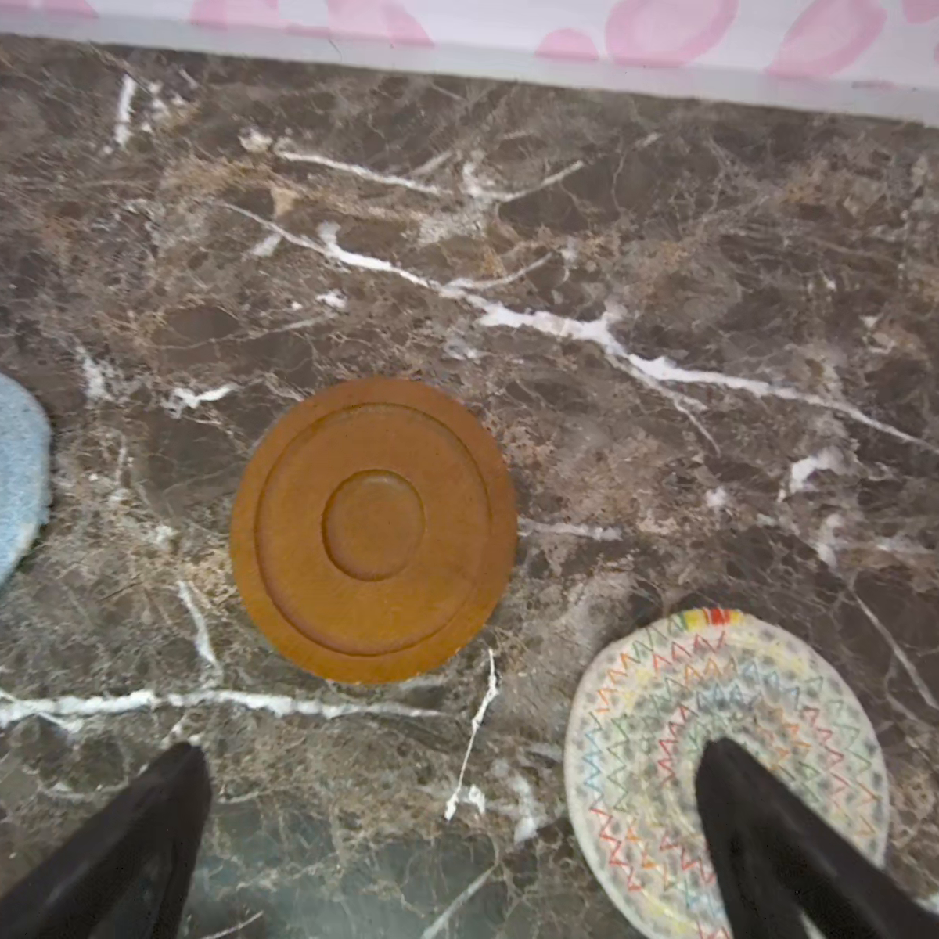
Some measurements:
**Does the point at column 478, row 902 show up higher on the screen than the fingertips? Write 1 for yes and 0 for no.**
0.

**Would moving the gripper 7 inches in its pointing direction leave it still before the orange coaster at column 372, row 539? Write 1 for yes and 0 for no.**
0

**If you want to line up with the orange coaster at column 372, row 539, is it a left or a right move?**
Left.

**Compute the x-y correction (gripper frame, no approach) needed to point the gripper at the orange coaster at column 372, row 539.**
Left by 1.0 inches, down by 1.0 inches.

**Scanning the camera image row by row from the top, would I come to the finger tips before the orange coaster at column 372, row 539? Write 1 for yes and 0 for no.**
0.

